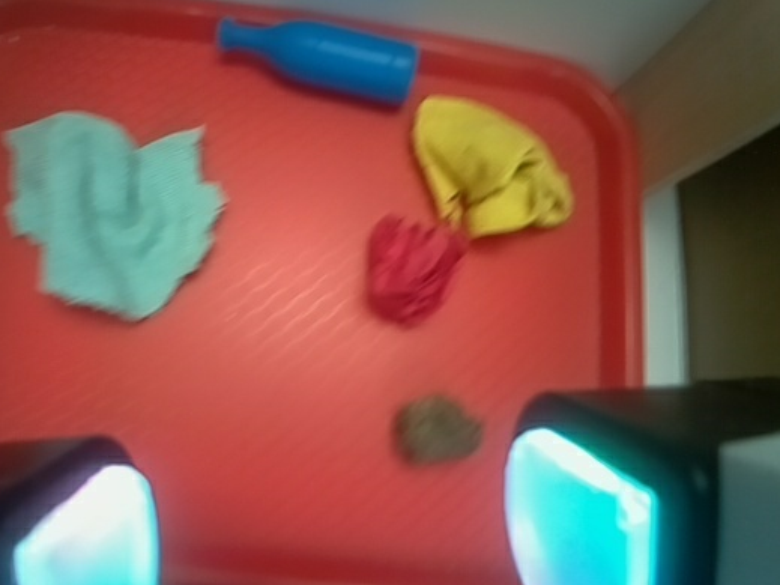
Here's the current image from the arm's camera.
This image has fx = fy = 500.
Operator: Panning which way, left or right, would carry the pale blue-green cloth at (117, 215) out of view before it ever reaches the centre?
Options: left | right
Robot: right
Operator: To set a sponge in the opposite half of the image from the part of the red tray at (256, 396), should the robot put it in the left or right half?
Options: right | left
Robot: right
